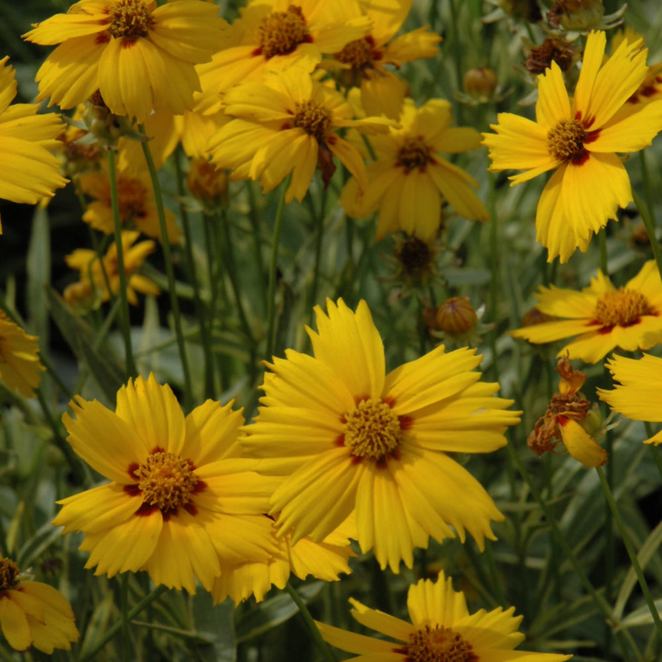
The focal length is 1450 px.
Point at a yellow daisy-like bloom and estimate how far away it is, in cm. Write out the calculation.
Position in the image: (377, 440)
Edge pixels: (265, 378), (502, 516)
Size in the image = sqrt((502 - 265)^2 + (516 - 378)^2) = 274 px
Actual size ≈ 4.9 cm
Depth = focal length * actual size / size in the image = 1450 * 4.9 / 274 = 25.9 cm
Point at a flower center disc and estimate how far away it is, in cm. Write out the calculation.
Position in the image: (371, 429)
Edge pixels: (369, 398), (374, 459)
Size in the image = sqrt((374 - 369)^2 + (459 - 398)^2) = 61 px
Actual size ≈ 1.1 cm
Depth = focal length * actual size / size in the image = 1450 * 1.1 / 61 = 26.1 cm
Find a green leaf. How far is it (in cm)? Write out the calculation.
Position in the image: (274, 612)
Edge pixels: (236, 635), (324, 582)
Size in the image = sqrt((324 - 236)^2 + (635 - 582)^2) = 103 px
Actual size ≈ 2.4 cm
Depth = focal length * actual size / size in the image = 1450 * 2.4 / 103 = 33.8 cm
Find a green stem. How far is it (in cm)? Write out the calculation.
Position in the image: (169, 270)
Edge pixels: (141, 127), (189, 407)
Size in the image = sqrt((189 - 141)^2 + (407 - 127)^2) = 284 px
Actual size ≈ 6.3 cm
Depth = focal length * actual size / size in the image = 1450 * 6.3 / 284 = 32.2 cm
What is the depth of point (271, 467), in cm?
26.0
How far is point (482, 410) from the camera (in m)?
0.267
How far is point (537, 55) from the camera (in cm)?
32.6
